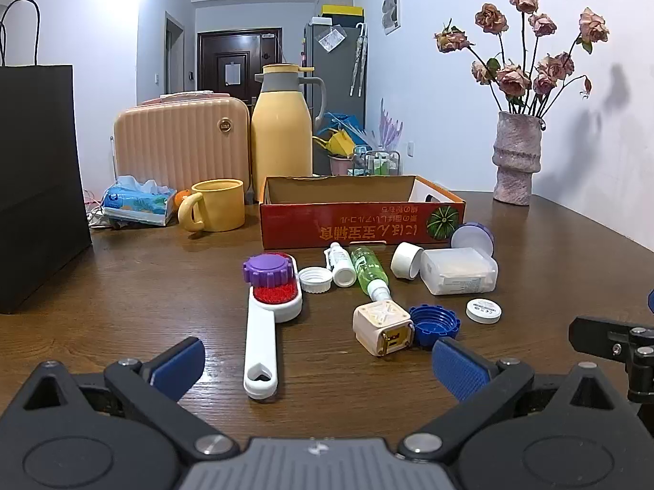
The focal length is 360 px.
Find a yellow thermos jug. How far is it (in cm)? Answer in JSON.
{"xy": [282, 124], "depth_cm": 72.7}
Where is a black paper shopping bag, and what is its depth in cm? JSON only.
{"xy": [19, 182], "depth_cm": 35.3}
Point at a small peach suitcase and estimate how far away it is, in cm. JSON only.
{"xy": [179, 144], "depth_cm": 69.9}
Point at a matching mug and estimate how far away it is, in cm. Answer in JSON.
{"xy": [218, 204], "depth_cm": 59.9}
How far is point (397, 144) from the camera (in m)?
2.383
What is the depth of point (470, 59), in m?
1.331
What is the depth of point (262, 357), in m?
0.281
